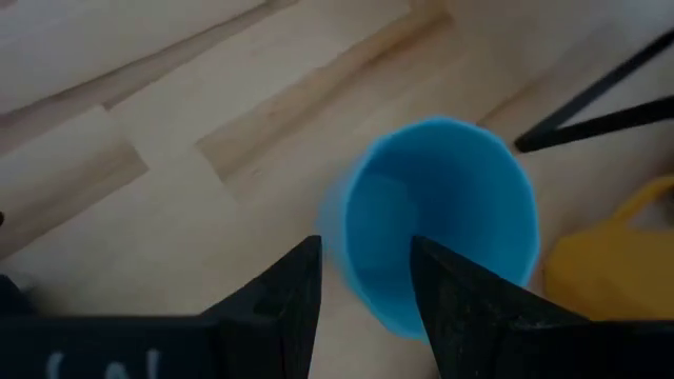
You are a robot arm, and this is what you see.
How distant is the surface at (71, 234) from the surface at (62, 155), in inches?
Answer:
The real-world distance between the surface at (62, 155) and the surface at (71, 234) is approximately 1.7 in.
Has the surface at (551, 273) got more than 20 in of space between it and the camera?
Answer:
No.
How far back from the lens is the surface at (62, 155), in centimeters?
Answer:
The surface at (62, 155) lies at roughly 17.8 cm from the camera.
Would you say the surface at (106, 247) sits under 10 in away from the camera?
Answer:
Yes.
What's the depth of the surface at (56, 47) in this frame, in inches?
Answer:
Along the camera's viewing axis, the surface at (56, 47) is 7.1 in out.
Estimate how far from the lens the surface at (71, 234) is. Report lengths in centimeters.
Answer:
The distance from the camera to the surface at (71, 234) is 17.8 cm.
